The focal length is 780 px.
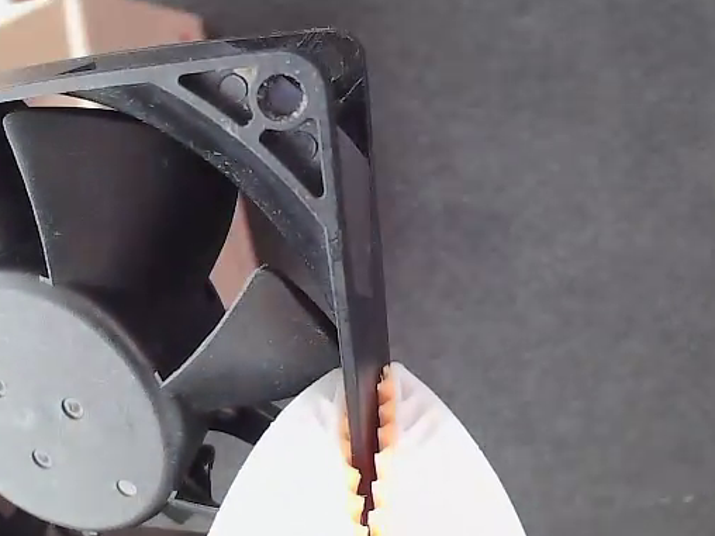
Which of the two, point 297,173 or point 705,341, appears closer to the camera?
point 297,173

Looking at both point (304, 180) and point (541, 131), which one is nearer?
point (304, 180)

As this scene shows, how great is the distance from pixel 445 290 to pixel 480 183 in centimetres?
4.4

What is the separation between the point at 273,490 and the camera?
117 mm

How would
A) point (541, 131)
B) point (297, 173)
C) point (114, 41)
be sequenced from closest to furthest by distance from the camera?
point (297, 173), point (114, 41), point (541, 131)

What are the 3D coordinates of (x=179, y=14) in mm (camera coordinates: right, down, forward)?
(-71, -101, 288)

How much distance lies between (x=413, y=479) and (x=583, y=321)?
18.0 cm

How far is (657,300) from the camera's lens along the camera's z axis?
27.1 centimetres

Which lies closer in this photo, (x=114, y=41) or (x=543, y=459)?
(x=114, y=41)

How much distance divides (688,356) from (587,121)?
0.097 metres

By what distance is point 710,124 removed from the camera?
10.04 inches

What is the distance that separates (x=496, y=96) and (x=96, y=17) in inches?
5.82

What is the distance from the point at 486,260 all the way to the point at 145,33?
0.153 meters

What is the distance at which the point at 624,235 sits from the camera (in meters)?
0.273

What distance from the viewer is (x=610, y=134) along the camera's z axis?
0.269 m

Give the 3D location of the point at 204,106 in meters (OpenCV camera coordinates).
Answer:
(-0.023, -0.024, 0.112)

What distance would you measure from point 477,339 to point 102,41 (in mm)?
178

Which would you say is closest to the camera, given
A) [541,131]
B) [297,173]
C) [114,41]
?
[297,173]

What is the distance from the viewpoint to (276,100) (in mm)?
113

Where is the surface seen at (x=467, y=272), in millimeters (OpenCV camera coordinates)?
(42, 2, 295)

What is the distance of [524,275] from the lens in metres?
0.288

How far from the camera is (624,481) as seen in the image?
0.284m

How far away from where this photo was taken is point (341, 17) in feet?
0.968
